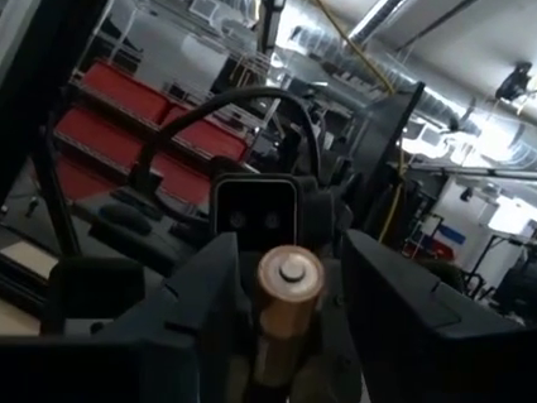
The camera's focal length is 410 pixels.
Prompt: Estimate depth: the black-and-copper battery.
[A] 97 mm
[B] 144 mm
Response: A

